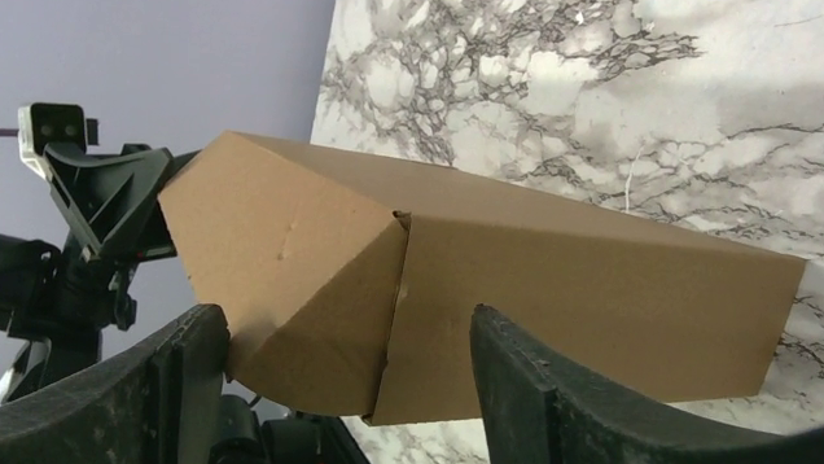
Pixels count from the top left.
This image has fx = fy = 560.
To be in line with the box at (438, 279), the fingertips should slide 2.3 cm to the right.
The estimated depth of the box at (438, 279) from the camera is 14.4 cm.
